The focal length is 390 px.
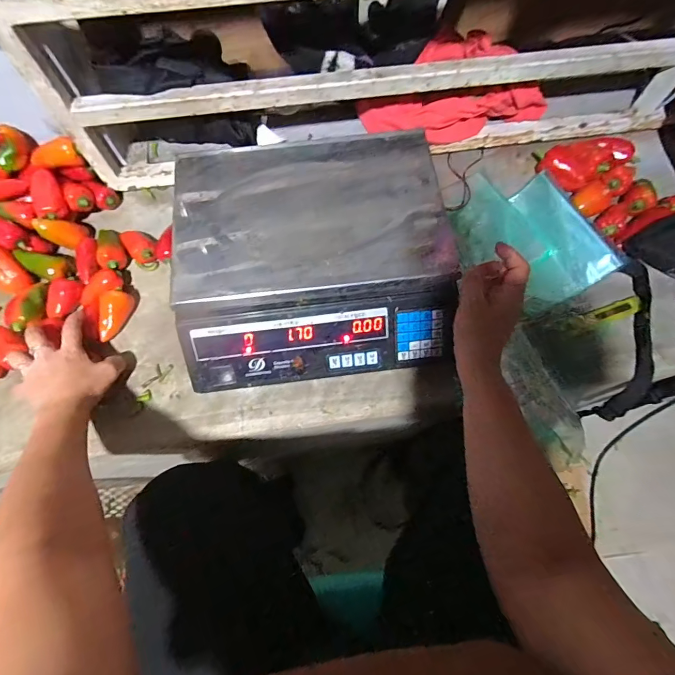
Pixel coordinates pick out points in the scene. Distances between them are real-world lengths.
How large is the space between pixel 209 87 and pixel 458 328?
44.0 cm

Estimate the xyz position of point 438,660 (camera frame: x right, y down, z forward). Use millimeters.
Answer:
(68, 219, 261)

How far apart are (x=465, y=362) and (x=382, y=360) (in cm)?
11.5

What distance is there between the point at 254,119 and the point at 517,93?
395 millimetres

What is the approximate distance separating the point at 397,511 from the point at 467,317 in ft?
1.837

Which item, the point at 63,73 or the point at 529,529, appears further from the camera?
the point at 63,73

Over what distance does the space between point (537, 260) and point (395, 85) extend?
0.312m

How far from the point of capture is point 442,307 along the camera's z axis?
469 millimetres

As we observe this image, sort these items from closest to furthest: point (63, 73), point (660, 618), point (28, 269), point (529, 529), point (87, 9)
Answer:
point (529, 529)
point (87, 9)
point (63, 73)
point (28, 269)
point (660, 618)

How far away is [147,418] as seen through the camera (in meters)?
0.493

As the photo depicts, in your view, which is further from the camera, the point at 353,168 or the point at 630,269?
the point at 630,269

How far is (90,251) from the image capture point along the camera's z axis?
1.823ft

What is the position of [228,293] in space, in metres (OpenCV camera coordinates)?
(-0.123, -0.049, 0.433)

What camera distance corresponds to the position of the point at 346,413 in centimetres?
49.4

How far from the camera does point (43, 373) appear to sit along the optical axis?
450 millimetres

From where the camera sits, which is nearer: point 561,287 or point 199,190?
point 199,190

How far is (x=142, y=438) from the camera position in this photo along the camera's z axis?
19.15 inches

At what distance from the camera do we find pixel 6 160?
1.722ft

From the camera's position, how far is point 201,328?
44.7 centimetres

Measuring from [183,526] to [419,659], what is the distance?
378 mm

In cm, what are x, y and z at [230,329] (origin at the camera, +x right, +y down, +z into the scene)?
(-12.5, -0.9, 45.0)

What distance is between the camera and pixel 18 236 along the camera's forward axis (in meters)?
0.527

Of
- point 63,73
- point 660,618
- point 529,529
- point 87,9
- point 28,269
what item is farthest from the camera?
point 660,618
